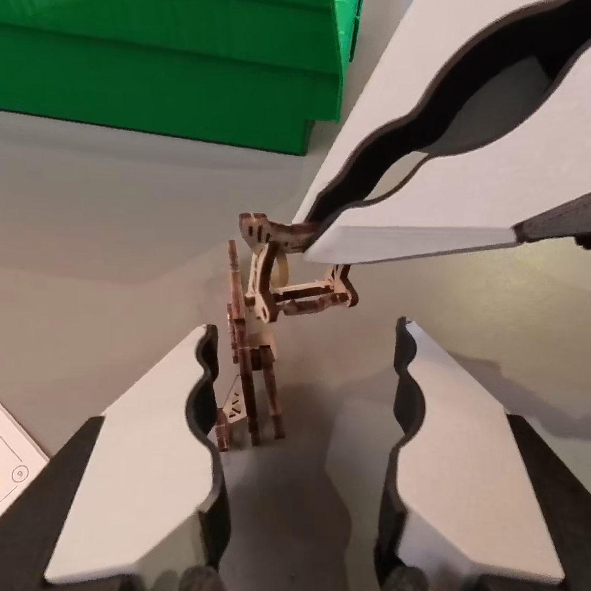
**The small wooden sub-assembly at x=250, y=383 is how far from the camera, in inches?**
I'd estimate 5.2 inches.

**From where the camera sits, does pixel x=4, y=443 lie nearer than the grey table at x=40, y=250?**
yes

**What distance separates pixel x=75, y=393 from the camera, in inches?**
Depth: 6.6 inches.

